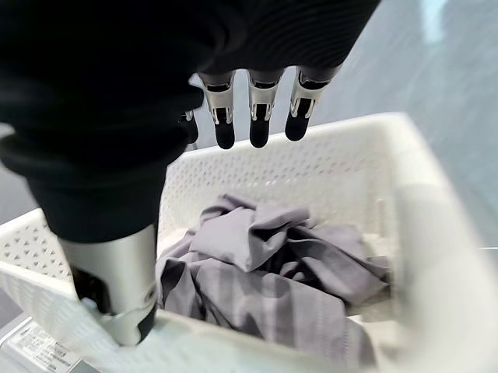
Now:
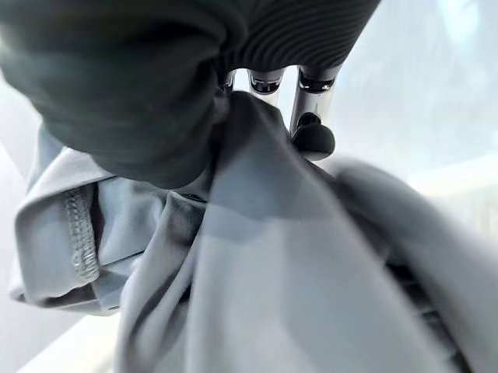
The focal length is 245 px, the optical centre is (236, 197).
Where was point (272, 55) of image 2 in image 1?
on the gripper
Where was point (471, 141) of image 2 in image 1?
[407, 111]
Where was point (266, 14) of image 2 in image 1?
on the gripper
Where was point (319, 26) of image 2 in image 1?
on the gripper
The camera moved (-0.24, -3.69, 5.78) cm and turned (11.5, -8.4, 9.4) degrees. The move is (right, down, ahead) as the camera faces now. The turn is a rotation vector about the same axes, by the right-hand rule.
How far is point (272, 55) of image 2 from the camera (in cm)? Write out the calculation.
In image 1: it moves with the camera, so can't triangulate
Estimated depth ≈ 8.3 cm
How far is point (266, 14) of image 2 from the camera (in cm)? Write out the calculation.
In image 1: it moves with the camera, so can't triangulate
Estimated depth ≈ 6.7 cm
